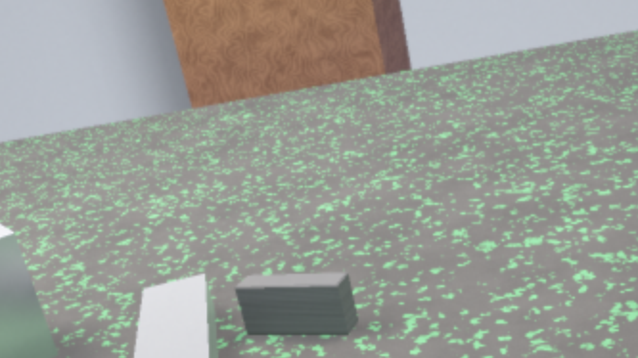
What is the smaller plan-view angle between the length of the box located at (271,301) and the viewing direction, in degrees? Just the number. 63
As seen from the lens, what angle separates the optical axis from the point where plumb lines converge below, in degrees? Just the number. 74
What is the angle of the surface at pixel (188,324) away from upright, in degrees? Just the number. 90
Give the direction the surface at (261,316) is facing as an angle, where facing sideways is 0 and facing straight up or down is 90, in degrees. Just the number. 0
